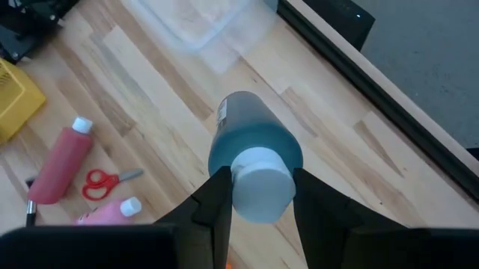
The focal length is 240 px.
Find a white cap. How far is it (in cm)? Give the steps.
Pixel: (263, 182)
Opposite edges: (262, 147), (265, 223)
Apparent span = √((265 - 262)² + (223 - 147)²) = 76 px
Physical span ≈ 3.2 cm
Distance = focal length × physical span / apparent span = 240 × 3.2 / 76 = 10.1 cm
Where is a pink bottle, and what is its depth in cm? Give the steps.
Pixel: (112, 214)
Opposite edges: (79, 219), (141, 209)
Apparent span = √((141 - 79)² + (219 - 209)²) = 63 px
Physical span ≈ 10.3 cm
Distance = focal length × physical span / apparent span = 240 × 10.3 / 63 = 39.2 cm
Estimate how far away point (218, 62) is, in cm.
43.5
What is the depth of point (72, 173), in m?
0.442
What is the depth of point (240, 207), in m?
0.096
